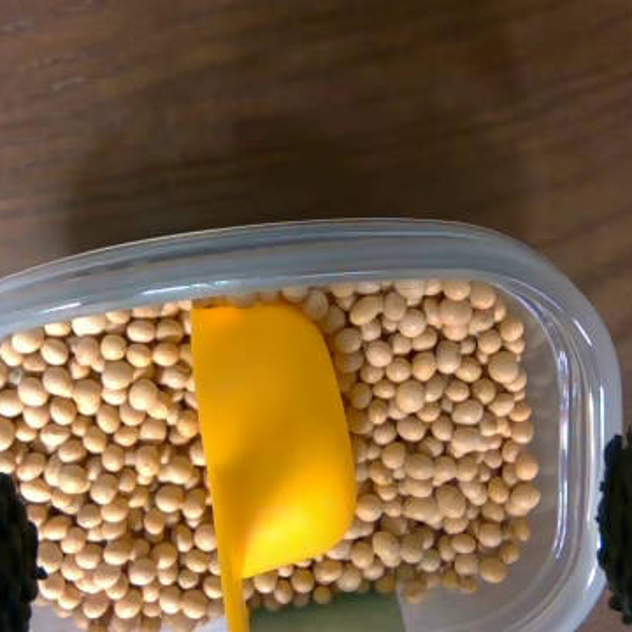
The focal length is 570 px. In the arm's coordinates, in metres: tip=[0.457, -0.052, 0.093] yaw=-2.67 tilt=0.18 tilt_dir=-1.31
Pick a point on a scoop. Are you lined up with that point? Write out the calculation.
Scoop: at (269, 395)
Where the gripper would land: (290, 424)
Error right in the image ~ -0.004 m
Error up in the image ~ 0.007 m
Image right, in the arm's axes = (cos(yaw), sin(yaw)) = (cos(-2.67), sin(-2.67)) = (-0.891, -0.454)
Image up, in the arm's axes = (-sin(yaw), cos(yaw)) = (0.454, -0.891)
Move = error right * image right + error up * image up = -0.004 * (-0.891, -0.454) + 0.007 * (0.454, -0.891) = (0.007, -0.004) m
New position = tip + move = (0.457, -0.052) + (0.007, -0.004) = (0.464, -0.056) m
Distance to move = sqrt(0.007**2 + (-0.004)**2) = 0.008 m
Lined up (within 0.02 m)? 0.008 < 0.02, so yes
